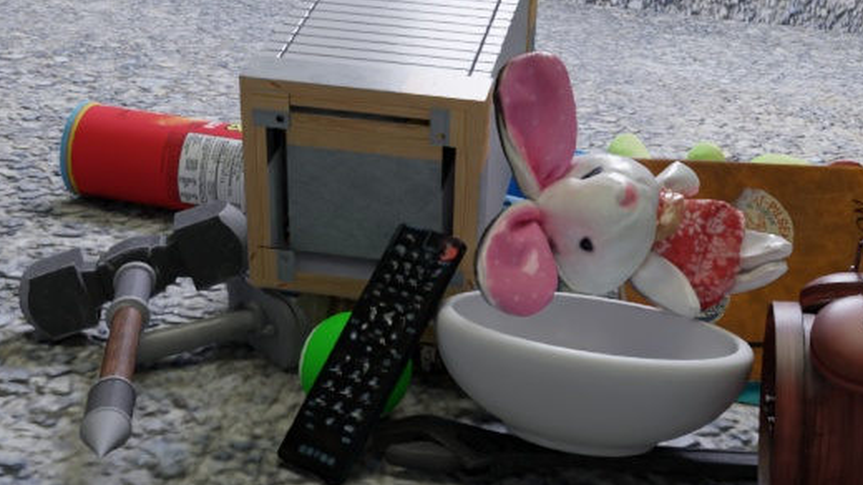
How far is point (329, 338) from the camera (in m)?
0.849
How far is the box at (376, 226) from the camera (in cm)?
111.2
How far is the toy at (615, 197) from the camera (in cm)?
87.1
